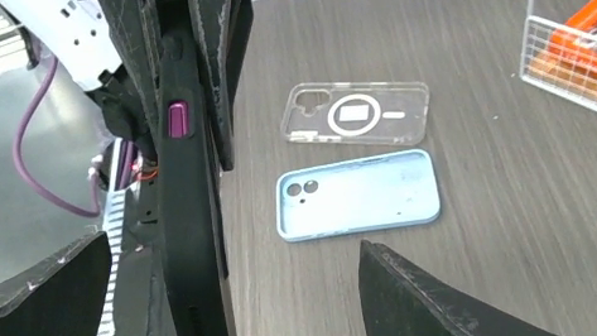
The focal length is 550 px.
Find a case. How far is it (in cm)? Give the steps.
Position in the image: (360, 114)
Edge pixels: (284, 113), (425, 113)
Apparent span = 425 - 284 = 141 px
Physical span ≈ 15.3 cm
Distance = focal length · physical span / apparent span = 550 · 15.3 / 141 = 59.7 cm
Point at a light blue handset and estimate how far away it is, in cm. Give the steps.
Position in the image: (371, 193)
Edge pixels: (277, 206), (435, 184)
Apparent span = √((435 - 277)² + (206 - 184)²) = 160 px
Physical span ≈ 15.3 cm
Distance = focal length · physical span / apparent span = 550 · 15.3 / 160 = 52.6 cm
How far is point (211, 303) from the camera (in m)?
0.122
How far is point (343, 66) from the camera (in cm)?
63.0
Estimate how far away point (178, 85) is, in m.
0.163
